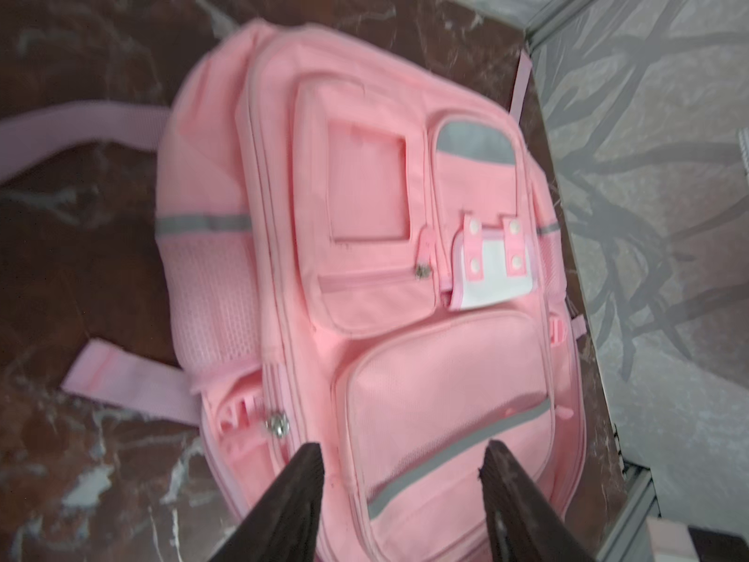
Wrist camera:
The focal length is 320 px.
[request] Starting from the middle of the photo, should the arm slide right or left to avoid the pink fabric at [113, 377]?
[reply] right
[request] After giving the photo a quarter turn to the left, is the gripper below or above the grey reflective strip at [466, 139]?
[reply] below
[request] Would a gripper entering from the left border of the photo reach the pink fabric at [113, 377] sooner than one entering from the right border?
[reply] yes
[request] If the right side of the image is trimmed away right up to the gripper, is the grey reflective strip removed?
[reply] yes
